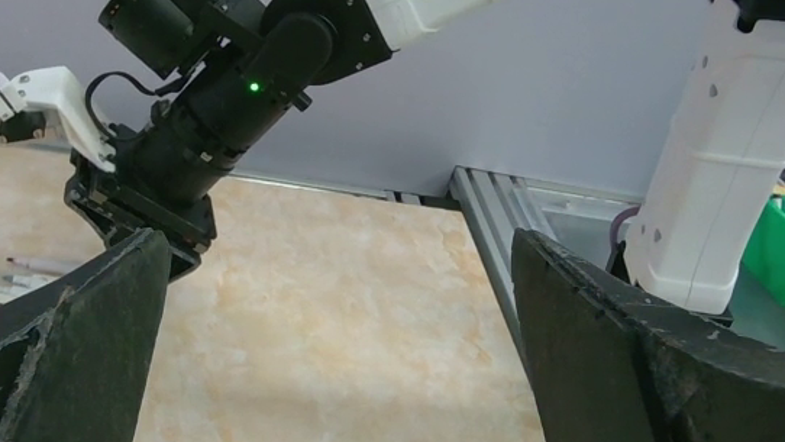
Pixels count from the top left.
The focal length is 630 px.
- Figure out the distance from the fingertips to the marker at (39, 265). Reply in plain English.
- The gap from the gripper tips to the marker at (39, 265) is around 40.0 centimetres.
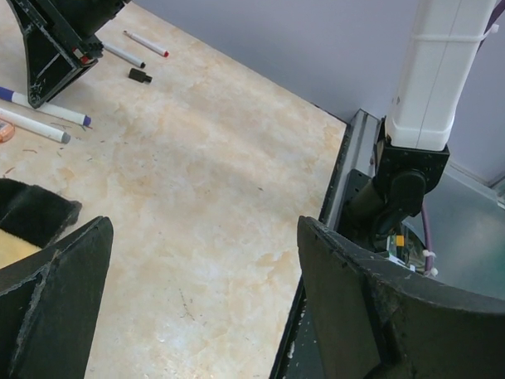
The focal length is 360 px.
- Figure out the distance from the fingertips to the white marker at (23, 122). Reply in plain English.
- The gap from the gripper tips to the white marker at (23, 122) is around 33.5 centimetres.
